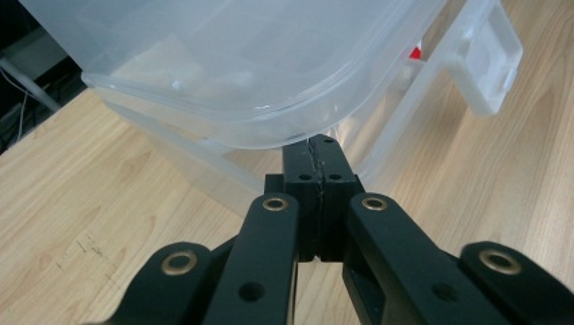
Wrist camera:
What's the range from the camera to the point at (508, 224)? It's 0.19 m away.
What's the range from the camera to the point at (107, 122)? It's 0.34 m away.
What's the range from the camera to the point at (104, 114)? It's 0.35 m away.
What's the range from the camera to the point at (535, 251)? It's 0.18 m away.
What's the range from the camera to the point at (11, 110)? It's 1.60 m away.
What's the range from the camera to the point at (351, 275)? It's 0.08 m away.
